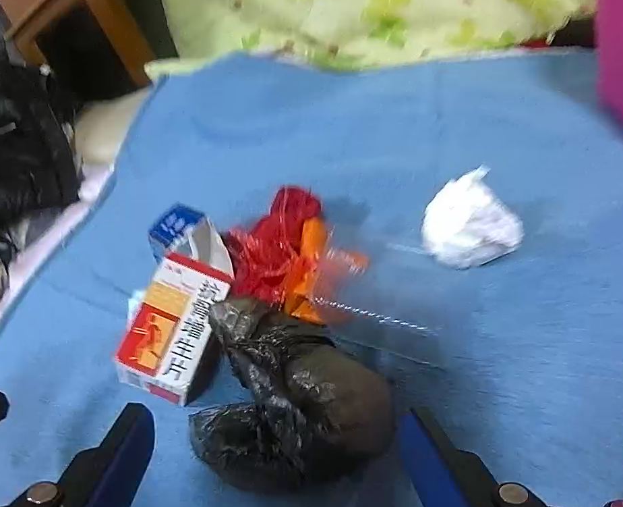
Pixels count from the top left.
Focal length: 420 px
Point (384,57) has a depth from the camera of 25.5 inches.
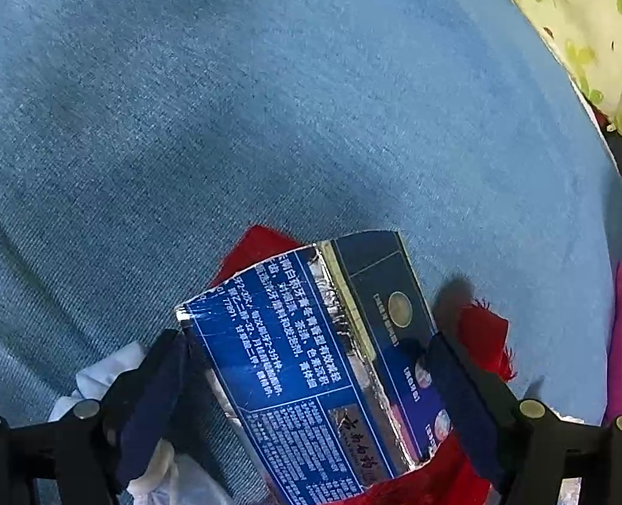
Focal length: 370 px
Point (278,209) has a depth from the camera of 5.2 inches.
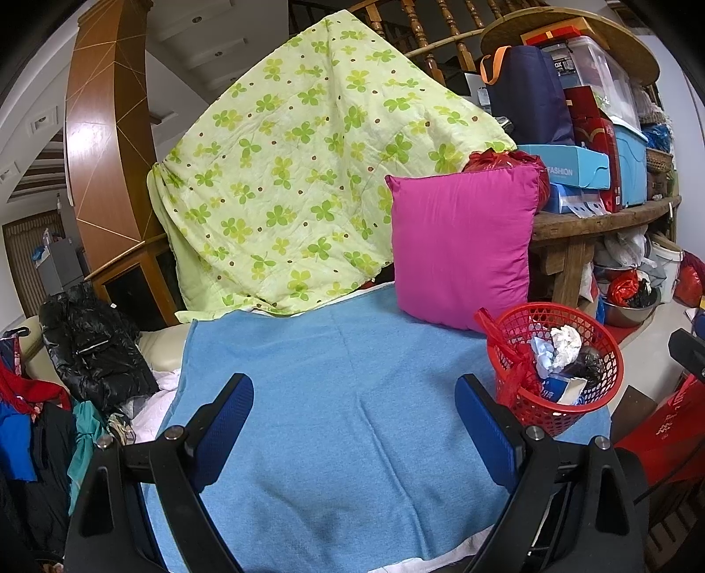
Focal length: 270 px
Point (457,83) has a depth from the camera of 43.3 inches.
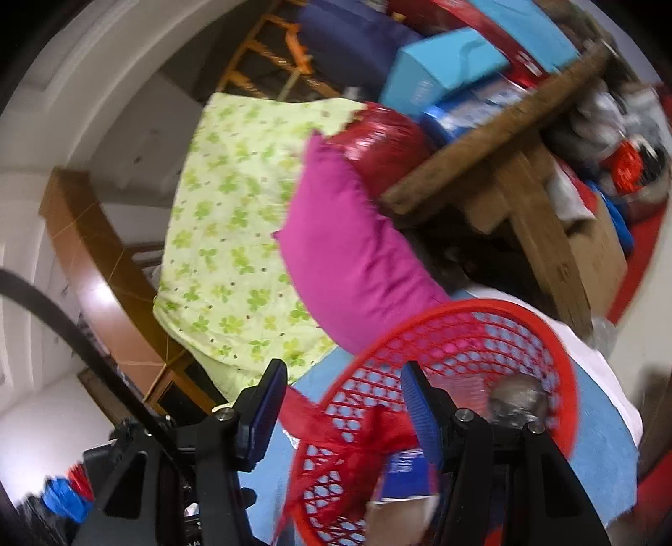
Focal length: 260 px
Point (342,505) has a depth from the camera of 6.5 inches.
